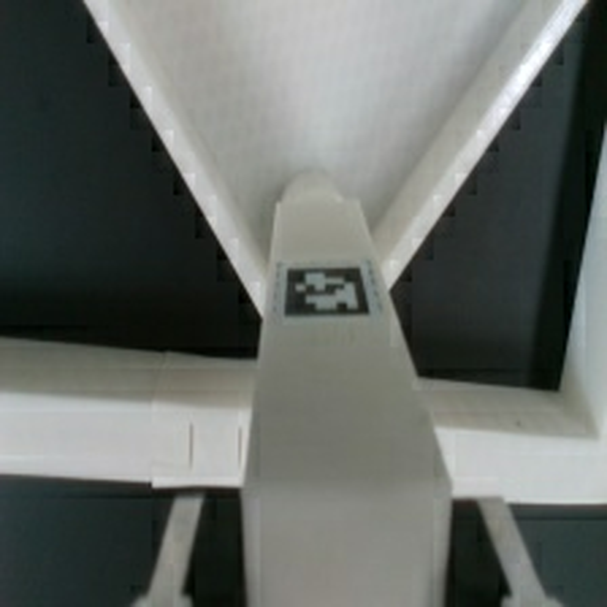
Using depth, how far is the point at 201,445 from the point at 155,220? Report lengths in inches.
I get 2.3 inches.

Please tell me the depth of the point at 155,220 as seen from the camera. Report lengths in inches.
I'd estimate 7.4 inches.

What's the 3D distance the point at 212,448 to the point at 212,107? Report lengths in inches.
Roughly 3.2 inches in a straight line.

How far away does the point at 399,264 sit from the point where this was shot? Report lengths in inches.
Around 6.9 inches.

